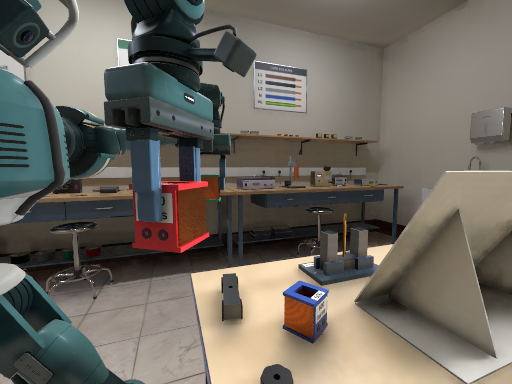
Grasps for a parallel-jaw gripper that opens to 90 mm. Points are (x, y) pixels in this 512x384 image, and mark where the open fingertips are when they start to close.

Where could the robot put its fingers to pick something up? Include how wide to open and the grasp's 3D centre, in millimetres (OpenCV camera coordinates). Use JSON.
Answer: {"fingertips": [[218, 300], [243, 297]], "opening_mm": 51, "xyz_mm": [-50, 217, 474]}

